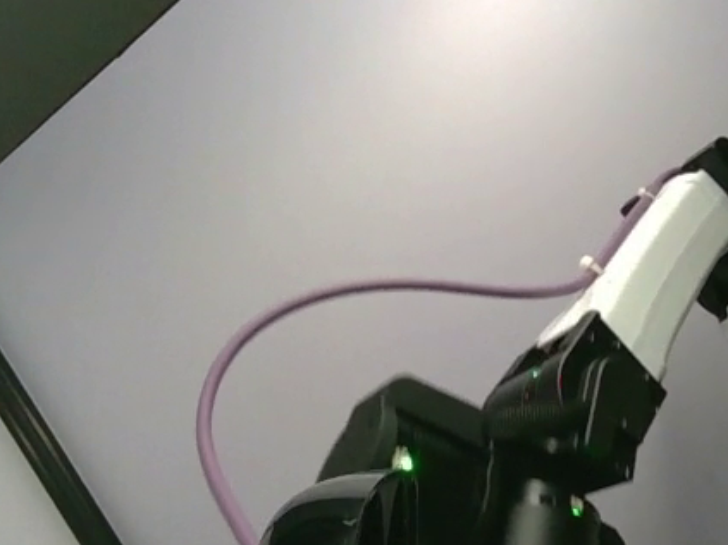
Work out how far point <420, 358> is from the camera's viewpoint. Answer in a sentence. In camera coordinates, point <420, 358> has a depth of 0.823 m.
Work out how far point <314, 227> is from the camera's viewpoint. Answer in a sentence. In camera coordinates, point <314, 227> has a depth of 0.861 m.
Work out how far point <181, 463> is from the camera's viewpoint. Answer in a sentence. In camera coordinates, point <181, 463> has a depth of 0.945 m.
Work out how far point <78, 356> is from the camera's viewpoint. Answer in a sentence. In camera coordinates, point <78, 356> has a depth of 0.990 m.
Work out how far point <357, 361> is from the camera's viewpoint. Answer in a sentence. In camera coordinates, point <357, 361> has a depth of 0.852 m.
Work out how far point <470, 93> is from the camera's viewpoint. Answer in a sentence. In camera coordinates, point <470, 93> has a depth of 0.785 m.
